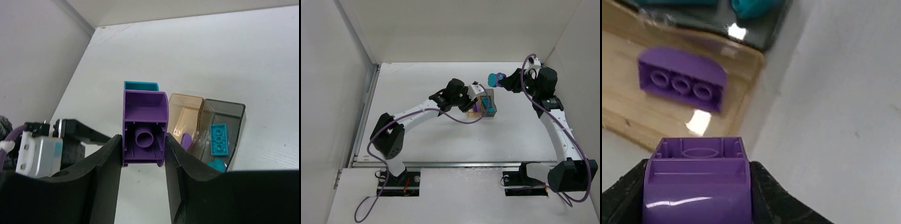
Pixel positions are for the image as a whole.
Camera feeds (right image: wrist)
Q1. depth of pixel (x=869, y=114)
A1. 29.4cm.

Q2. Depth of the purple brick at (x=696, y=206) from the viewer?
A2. 11.0cm.

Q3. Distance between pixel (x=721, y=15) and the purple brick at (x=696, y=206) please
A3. 21.7cm.

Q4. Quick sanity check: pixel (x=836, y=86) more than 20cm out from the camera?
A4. Yes.

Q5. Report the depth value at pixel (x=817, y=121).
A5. 29.3cm.

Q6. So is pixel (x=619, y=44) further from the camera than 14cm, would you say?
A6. Yes.

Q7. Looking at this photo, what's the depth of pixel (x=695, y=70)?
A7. 26.2cm.

